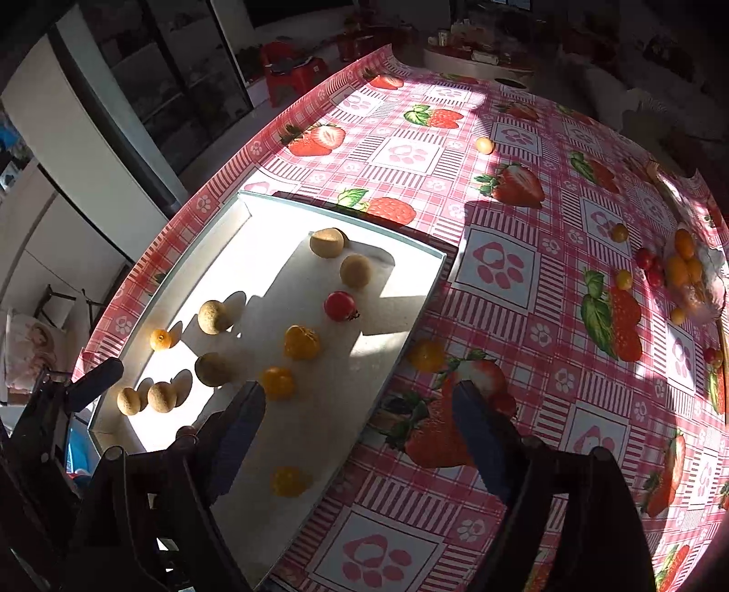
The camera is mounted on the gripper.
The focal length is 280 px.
The tan fruit located at (356,271) is how far from the camera? In centimeters, please. Roughly is fine.

around 20 centimeters

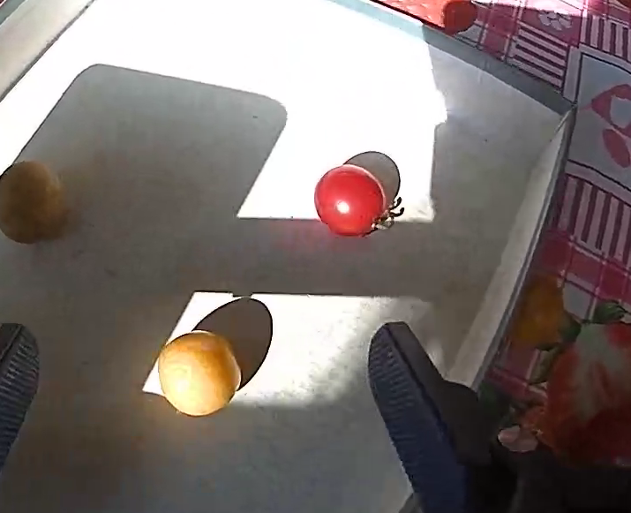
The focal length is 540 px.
The orange-yellow fruit located at (199,373) is how far from the camera? In centimeters, please. Roughly is fine.

around 14 centimeters

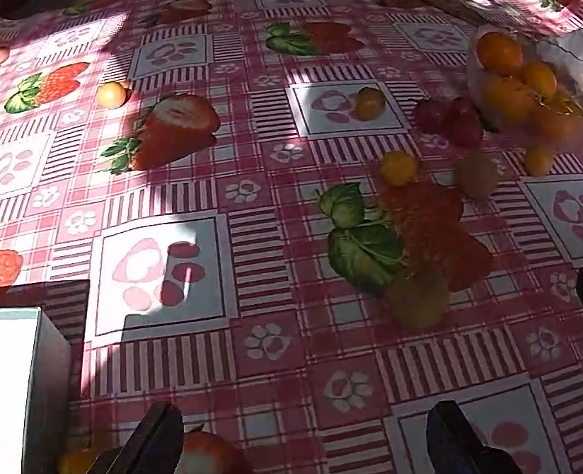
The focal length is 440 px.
The spot at (518,123) is how far from the camera? In centimeters, please. Roughly is fine.

around 26 centimeters

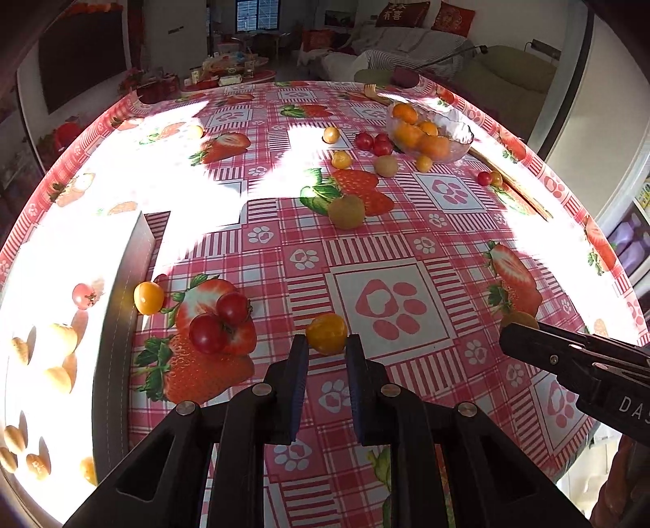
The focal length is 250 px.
The kiwi located at (346,211) is how far from the camera? In centimeters, please. Roughly is fine.

around 18 centimeters

